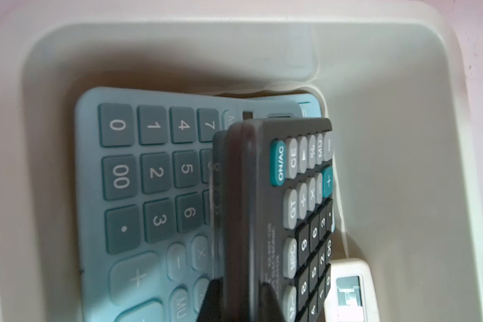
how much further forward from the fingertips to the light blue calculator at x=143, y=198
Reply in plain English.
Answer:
0.038 m in the pointing direction.
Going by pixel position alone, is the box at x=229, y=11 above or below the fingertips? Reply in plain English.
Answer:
In the photo, the box at x=229, y=11 is above the fingertips.
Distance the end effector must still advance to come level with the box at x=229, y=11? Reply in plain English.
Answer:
The box at x=229, y=11: 0.054 m.
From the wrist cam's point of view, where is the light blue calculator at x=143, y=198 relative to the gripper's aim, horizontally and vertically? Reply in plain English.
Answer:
0.043 m left and 0.010 m up should do it.
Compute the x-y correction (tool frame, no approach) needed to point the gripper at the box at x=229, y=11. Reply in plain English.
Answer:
0.004 m left and 0.082 m up, roughly.
